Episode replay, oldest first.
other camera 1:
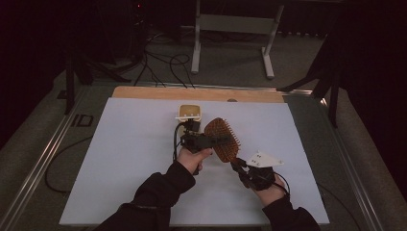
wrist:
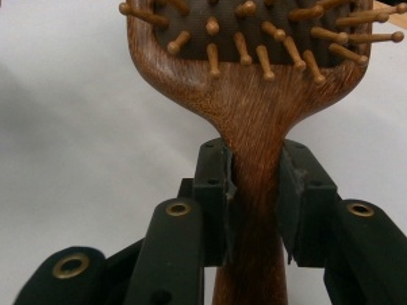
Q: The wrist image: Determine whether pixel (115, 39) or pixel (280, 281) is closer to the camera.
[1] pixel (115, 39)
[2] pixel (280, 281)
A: [2] pixel (280, 281)
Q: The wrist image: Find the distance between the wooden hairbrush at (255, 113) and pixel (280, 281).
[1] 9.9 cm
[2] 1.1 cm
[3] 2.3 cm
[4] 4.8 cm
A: [4] 4.8 cm
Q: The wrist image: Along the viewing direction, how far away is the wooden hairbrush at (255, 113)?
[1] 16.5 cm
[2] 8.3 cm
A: [2] 8.3 cm
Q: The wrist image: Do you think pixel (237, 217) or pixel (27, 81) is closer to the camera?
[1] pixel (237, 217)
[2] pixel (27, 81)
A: [1] pixel (237, 217)
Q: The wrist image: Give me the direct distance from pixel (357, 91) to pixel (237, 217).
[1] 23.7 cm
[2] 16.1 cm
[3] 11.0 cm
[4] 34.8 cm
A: [1] 23.7 cm
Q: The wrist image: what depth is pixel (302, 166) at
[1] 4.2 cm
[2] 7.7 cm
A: [2] 7.7 cm
